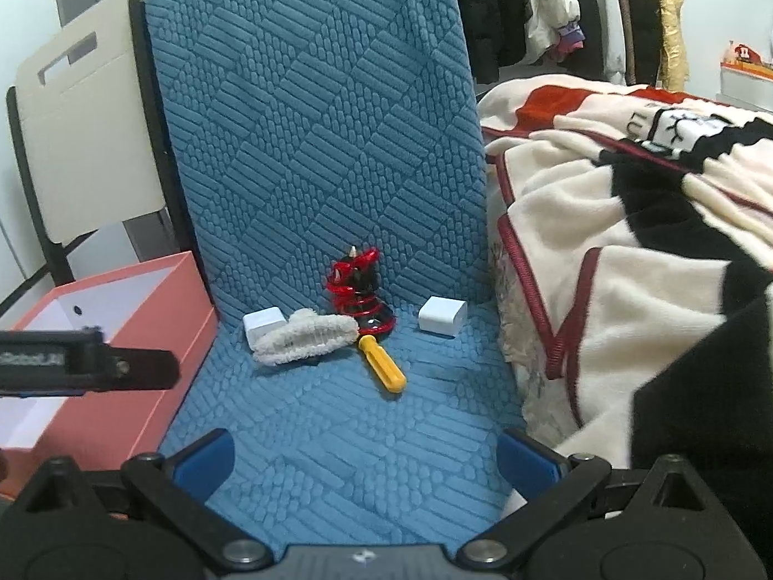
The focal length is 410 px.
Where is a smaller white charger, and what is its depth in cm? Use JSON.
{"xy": [441, 315], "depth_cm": 44.1}
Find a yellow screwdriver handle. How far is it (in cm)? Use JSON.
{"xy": [385, 368], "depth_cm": 39.3}
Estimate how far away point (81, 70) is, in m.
0.38
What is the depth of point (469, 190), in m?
0.41
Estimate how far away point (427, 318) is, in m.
0.45
